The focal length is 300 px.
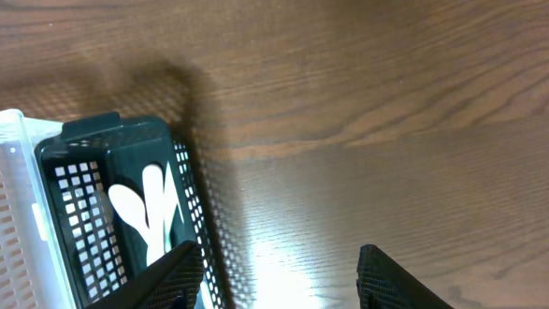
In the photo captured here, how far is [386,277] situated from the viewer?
0.239ft

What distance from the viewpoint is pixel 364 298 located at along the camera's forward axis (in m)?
0.090

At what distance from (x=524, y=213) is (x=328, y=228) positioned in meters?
0.219

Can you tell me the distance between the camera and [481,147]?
332mm

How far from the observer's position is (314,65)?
1.109ft

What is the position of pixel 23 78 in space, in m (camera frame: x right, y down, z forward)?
(-0.298, -0.091, 0.361)

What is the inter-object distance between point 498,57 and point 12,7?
55.5 cm

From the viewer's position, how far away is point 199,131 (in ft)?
1.154

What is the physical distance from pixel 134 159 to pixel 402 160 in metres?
0.307

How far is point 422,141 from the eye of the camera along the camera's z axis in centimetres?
33.6

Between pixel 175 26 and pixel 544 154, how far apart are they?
1.431 ft

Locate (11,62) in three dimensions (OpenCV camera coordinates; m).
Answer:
(-0.312, -0.109, 0.361)

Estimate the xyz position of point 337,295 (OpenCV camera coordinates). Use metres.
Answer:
(0.074, 0.166, 0.356)

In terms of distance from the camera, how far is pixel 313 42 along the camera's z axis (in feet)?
1.103

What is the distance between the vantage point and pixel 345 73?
0.336 m

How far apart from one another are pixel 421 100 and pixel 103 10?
0.376m

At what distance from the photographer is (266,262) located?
358 millimetres

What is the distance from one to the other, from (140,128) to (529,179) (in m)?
0.414
